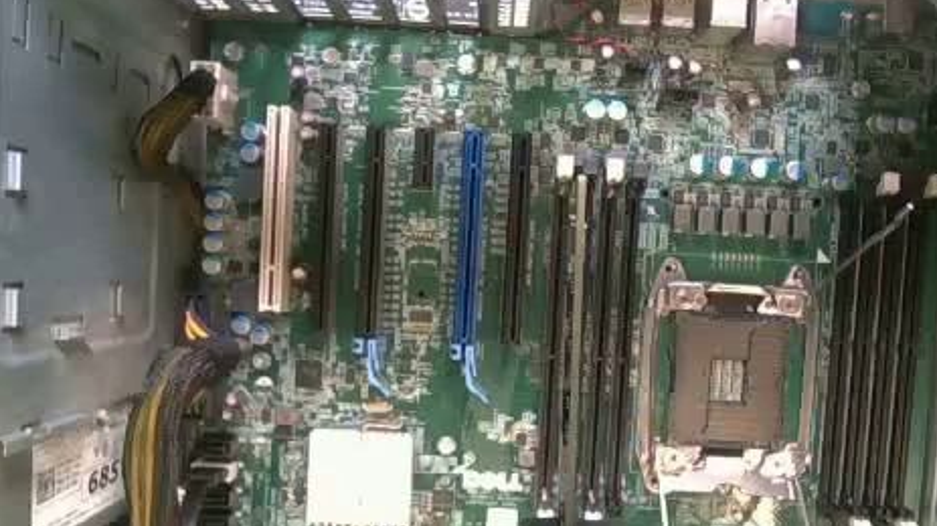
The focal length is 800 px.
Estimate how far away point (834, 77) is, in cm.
34.1
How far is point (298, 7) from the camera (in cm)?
31.8
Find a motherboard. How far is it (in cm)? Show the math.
Location: (563, 276)
Opposite edges: (234, 333), (934, 316)
Apparent size = sqrt((934 - 234)^2 + (333 - 316)^2) = 700 px
Actual size: about 30.4 cm
Depth = focal length * actual size / apparent size = 800 * 30.4 / 700 = 34.7 cm
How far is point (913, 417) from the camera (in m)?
0.350
